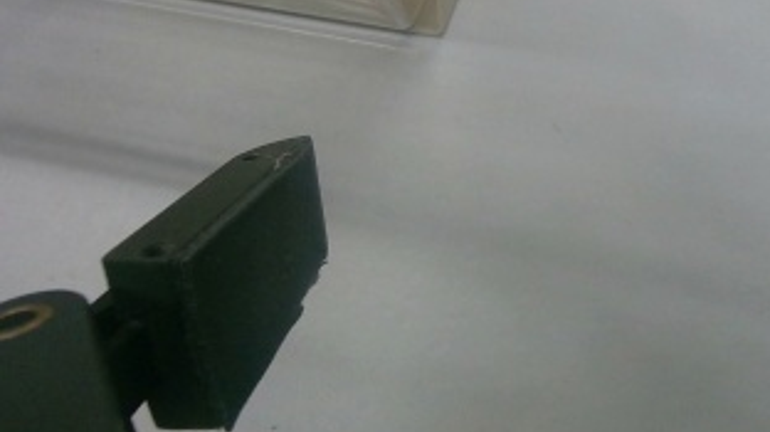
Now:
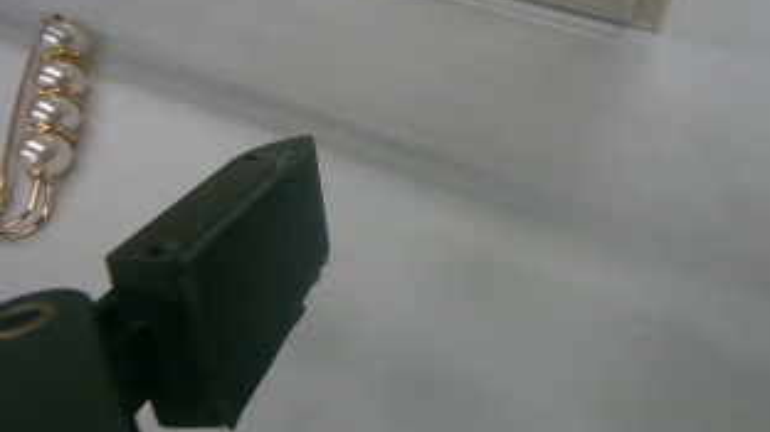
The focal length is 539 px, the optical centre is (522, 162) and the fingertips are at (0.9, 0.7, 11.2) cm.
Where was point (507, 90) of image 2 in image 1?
[297, 102]
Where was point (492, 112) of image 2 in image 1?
[282, 124]
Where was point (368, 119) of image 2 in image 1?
[160, 143]
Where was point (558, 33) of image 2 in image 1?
[347, 46]
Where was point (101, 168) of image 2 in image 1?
out of view
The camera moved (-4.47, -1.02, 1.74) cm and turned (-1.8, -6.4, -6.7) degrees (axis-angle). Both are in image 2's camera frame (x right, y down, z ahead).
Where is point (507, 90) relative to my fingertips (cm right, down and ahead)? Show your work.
Match in image 1: (297, 102)
Lens distortion: small
With the camera's turn undone = (297, 102) rotated by (1.8, 6.4, 6.7) degrees = (373, 66)
Disparity in x = 373 - 507 = -134 px
Pixels from centre = 373 - 522 = -149 px
Depth = (focal length · move right - pixels from centre · move ahead) / disparity = (539 · (-4.47) - (-149) · 1.74) / (-134) = (-2409.33 - (-259.26)) / (-134) = -2150.07 / (-134) = 16.0 cm
Right of the camera = (x - centre x) · depth / focal length = (507 - 522) · 16.0 / 539 = -0.4 cm
Down from the camera = (y - centre y) · depth / focal length = (90 - 162) · 16.0 / 539 = -2.1 cm
From the fingertips = (right, down, depth) - fingertips = (-0.4, -2.1, 16.0) - (0.9, 0.7, 11.2) = (-1.3, -2.8, 4.8) cm
Is that point where the fingertips would close? no
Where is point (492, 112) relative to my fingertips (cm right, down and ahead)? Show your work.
Match in image 1: (282, 124)
Lens distortion: small
With the camera's turn undone = (282, 124) rotated by (1.8, 6.4, 6.7) degrees = (357, 86)
Disparity in x = 357 - 492 = -135 px
Pixels from centre = 357 - 522 = -165 px
Depth = (focal length · move right - pixels from centre · move ahead) / disparity = (539 · (-4.47) - (-165) · 1.74) / (-135) = (-2409.33 - (-287.1)) / (-135) = -2122.23 / (-135) = 15.7 cm
Right of the camera = (x - centre x) · depth / focal length = (492 - 522) · 15.7 / 539 = -0.9 cm
Down from the camera = (y - centre y) · depth / focal length = (112 - 162) · 15.7 / 539 = -1.5 cm
From the fingertips = (right, down, depth) - fingertips = (-0.9, -1.5, 15.7) - (0.9, 0.7, 11.2) = (-1.8, -2.2, 4.5) cm
Is that point where the fingertips would close? no
